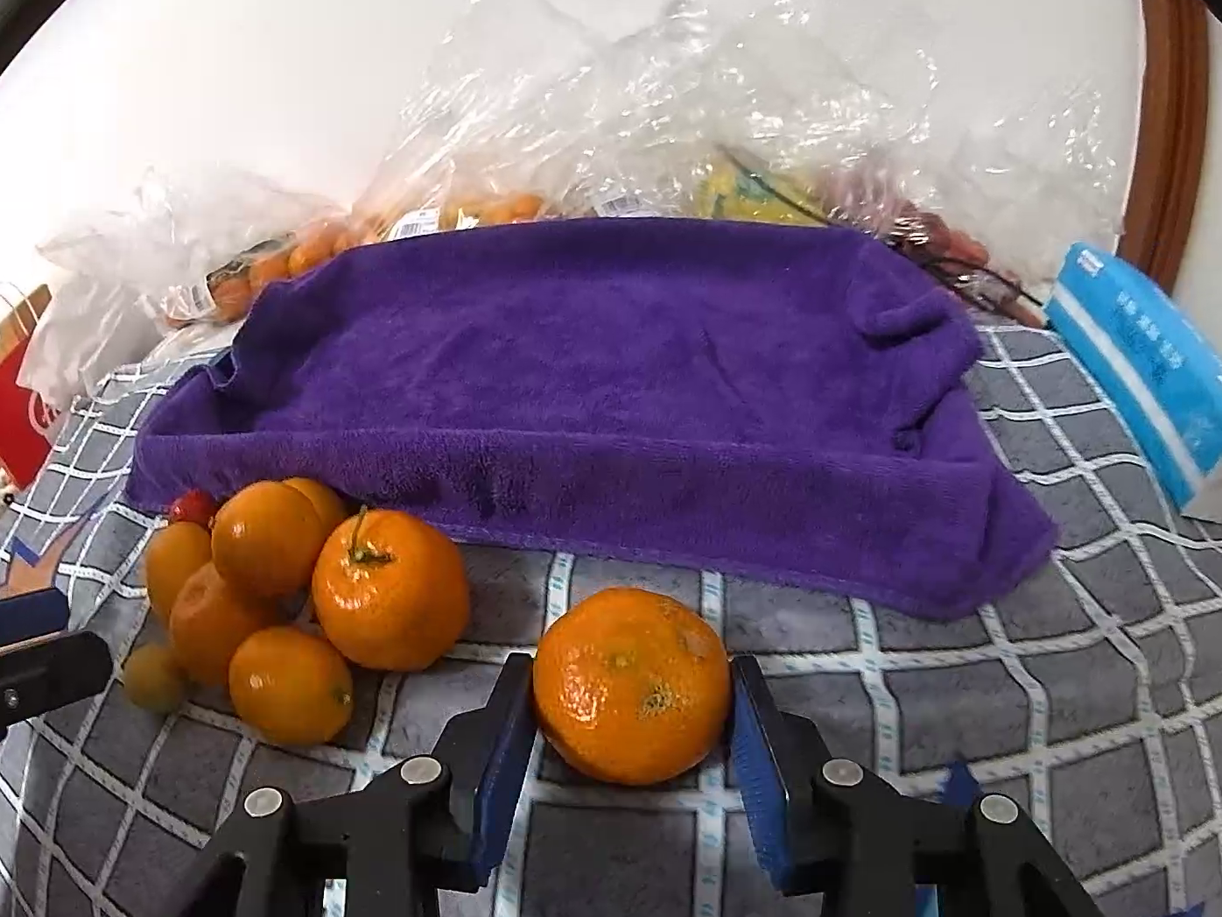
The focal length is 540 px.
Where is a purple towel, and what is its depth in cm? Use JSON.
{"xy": [586, 373], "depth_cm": 21.9}
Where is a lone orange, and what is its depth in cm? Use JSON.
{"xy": [630, 684], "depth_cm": 9.8}
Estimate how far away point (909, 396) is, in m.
0.163
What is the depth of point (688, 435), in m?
0.186
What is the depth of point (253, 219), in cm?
29.2
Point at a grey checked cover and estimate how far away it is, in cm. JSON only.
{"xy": [1059, 708], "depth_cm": 10.2}
